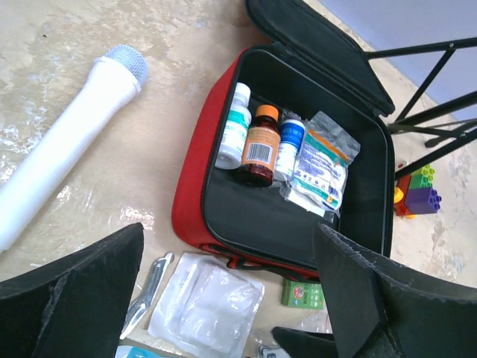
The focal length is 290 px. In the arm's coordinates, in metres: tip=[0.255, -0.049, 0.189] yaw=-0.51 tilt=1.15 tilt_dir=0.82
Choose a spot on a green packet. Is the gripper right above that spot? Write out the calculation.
Green packet: at (300, 294)
Where the gripper would land: (151, 241)
Error right in the image ≈ 0.182 m
Error up in the image ≈ -0.062 m
Image right, in the arm's axes = (cos(yaw), sin(yaw)) = (cos(-0.51), sin(-0.51)) = (0.873, -0.488)
Image up, in the arm's axes = (-sin(yaw), cos(yaw)) = (0.488, 0.873)
Move = error right × image right + error up × image up = 0.182 × (0.873, -0.488) + (-0.062) × (0.488, 0.873) = (0.129, -0.143) m
New position = tip + move = (0.255, -0.049) + (0.129, -0.143) = (0.384, -0.192) m
Distance to move = √(0.129² + (-0.143)²) = 0.193 m
Lined up (within 0.02 m)? 0.193 ≥ 0.02, so no
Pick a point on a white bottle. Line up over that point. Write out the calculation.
White bottle: at (229, 156)
Where the gripper would land: (151, 241)
Error right in the image ≈ 0.065 m
Error up in the image ≈ 0.089 m
Image right, in the arm's axes = (cos(yaw), sin(yaw)) = (cos(-0.51), sin(-0.51)) = (0.873, -0.488)
Image up, in the arm's axes = (-sin(yaw), cos(yaw)) = (0.488, 0.873)
Move = error right × image right + error up × image up = 0.065 × (0.873, -0.488) + 0.089 × (0.488, 0.873) = (0.100, 0.046) m
New position = tip + move = (0.255, -0.049) + (0.100, 0.046) = (0.355, -0.003) m
Distance to move = √(0.100² + 0.046²) = 0.110 m
Lined up to begin with (within 0.02 m)? 0.110 ≥ 0.02, so no
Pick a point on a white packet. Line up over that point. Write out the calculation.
White packet: at (207, 305)
Where the gripper would land: (151, 241)
Error right in the image ≈ 0.064 m
Error up in the image ≈ -0.066 m
Image right, in the arm's axes = (cos(yaw), sin(yaw)) = (cos(-0.51), sin(-0.51)) = (0.873, -0.488)
Image up, in the arm's axes = (-sin(yaw), cos(yaw)) = (0.488, 0.873)
Move = error right × image right + error up × image up = 0.064 × (0.873, -0.488) + (-0.066) × (0.488, 0.873) = (0.024, -0.089) m
New position = tip + move = (0.255, -0.049) + (0.024, -0.089) = (0.279, -0.138) m
Distance to move = √(0.024² + (-0.089)²) = 0.092 m
Lined up to begin with (within 0.02 m)? 0.092 ≥ 0.02, so no
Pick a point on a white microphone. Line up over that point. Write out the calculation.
White microphone: at (118, 74)
Where the gripper would land: (151, 241)
Error right in the image ≈ -0.054 m
Error up in the image ≈ 0.151 m
Image right, in the arm's axes = (cos(yaw), sin(yaw)) = (cos(-0.51), sin(-0.51)) = (0.873, -0.488)
Image up, in the arm's axes = (-sin(yaw), cos(yaw)) = (0.488, 0.873)
Move = error right × image right + error up × image up = -0.054 × (0.873, -0.488) + 0.151 × (0.488, 0.873) = (0.027, 0.158) m
New position = tip + move = (0.255, -0.049) + (0.027, 0.158) = (0.282, 0.109) m
Distance to move = √(0.027² + 0.158²) = 0.160 m
Lined up to begin with (within 0.02 m)? 0.160 ≥ 0.02, so no
